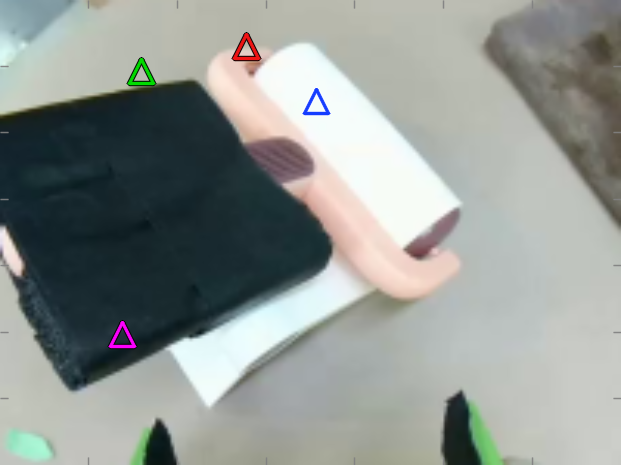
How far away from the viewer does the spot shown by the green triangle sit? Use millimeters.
279mm
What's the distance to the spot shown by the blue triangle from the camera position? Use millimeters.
200mm
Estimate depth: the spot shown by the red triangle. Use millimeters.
276mm
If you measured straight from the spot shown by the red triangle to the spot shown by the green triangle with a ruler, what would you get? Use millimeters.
66mm
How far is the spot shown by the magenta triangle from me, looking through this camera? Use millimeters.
104mm
